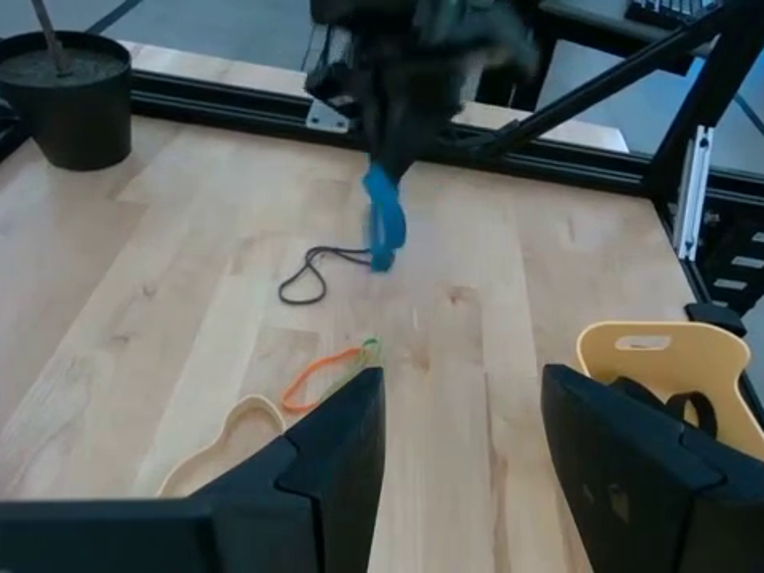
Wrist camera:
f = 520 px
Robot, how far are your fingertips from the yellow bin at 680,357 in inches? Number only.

14.0

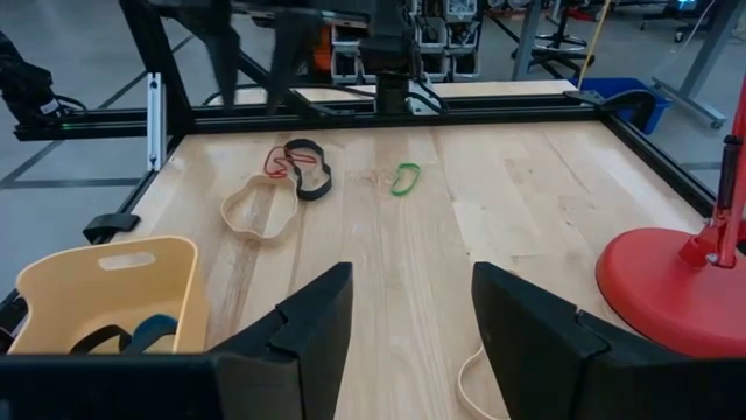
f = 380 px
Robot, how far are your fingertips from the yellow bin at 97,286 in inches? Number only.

13.8

